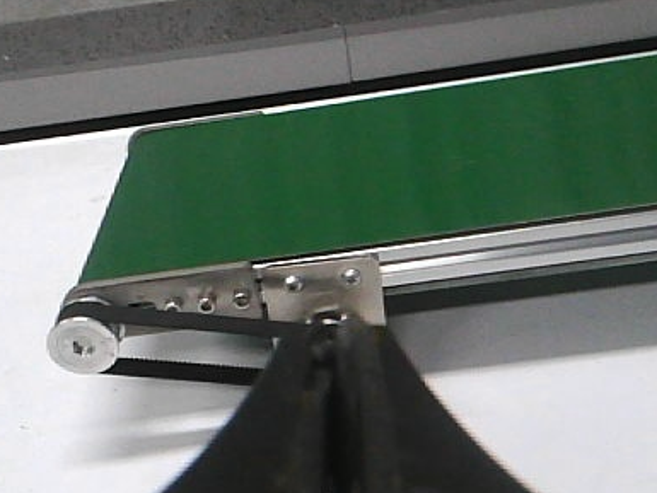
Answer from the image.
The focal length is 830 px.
Question: What's the 3D distance the spot at pixel (268, 292) to the spot at pixel (434, 150)?
Answer: ~116 mm

Question: Find the real distance, not the image one, between the spot at pixel (280, 352) and the spot at pixel (381, 212).
Answer: Around 260 mm.

Question: What is the distance between the spot at pixel (459, 77) and the spot at pixel (4, 79), measured point to point?
Answer: About 353 mm.

Question: For the spot at pixel (280, 352) and the spot at pixel (434, 150), which is farther from the camera?
Answer: Farther: the spot at pixel (434, 150)

Question: From this vantage point, how far off is the spot at pixel (350, 464)?
Answer: 96 mm or so.

